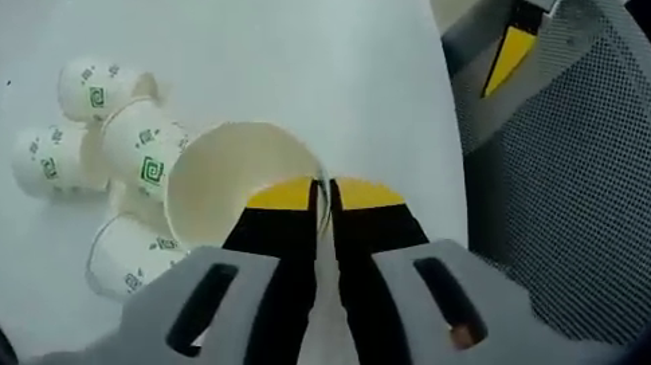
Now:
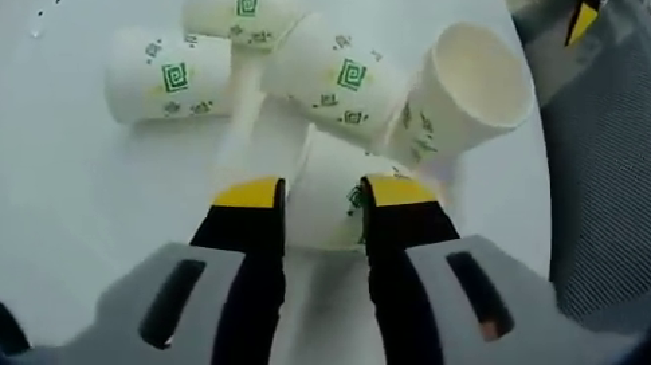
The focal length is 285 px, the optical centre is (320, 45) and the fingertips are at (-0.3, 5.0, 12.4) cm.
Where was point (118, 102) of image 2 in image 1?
[29, 185]
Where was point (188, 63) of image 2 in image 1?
[55, 158]
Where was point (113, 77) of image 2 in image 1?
[17, 169]
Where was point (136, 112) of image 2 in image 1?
[38, 193]
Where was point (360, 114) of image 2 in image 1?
[163, 204]
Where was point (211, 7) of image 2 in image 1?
[76, 100]
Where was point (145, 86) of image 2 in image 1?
[37, 175]
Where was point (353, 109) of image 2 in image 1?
[161, 201]
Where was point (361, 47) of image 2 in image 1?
[168, 137]
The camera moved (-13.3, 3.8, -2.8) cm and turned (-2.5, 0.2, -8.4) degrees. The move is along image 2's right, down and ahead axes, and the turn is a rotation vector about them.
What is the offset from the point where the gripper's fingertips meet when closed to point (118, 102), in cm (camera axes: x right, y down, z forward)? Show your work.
Same point in image 1: (29, 185)
Lens distortion: too large to triangulate
Depth by eye ≈ 14.5 cm
Right of the camera ≈ -12.8 cm
Down from the camera ≈ 3.7 cm
From the fingertips = (right, down, depth) - fingertips = (-12.8, 3.7, 14.5) - (-0.3, 5.0, 12.4) = (-12.5, -1.3, 2.1) cm
Between the fingers? no
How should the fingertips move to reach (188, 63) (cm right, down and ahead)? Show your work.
Same point in image 1: (55, 158)
Lens distortion: too large to triangulate
Depth by eye ≈ 16.2 cm
Right of the camera ≈ -8.1 cm
Down from the camera ≈ 1.1 cm
From the fingertips = (right, down, depth) - fingertips = (-8.1, 1.1, 16.2) - (-0.3, 5.0, 12.4) = (-7.8, -3.9, 3.8) cm
Between the fingers? no
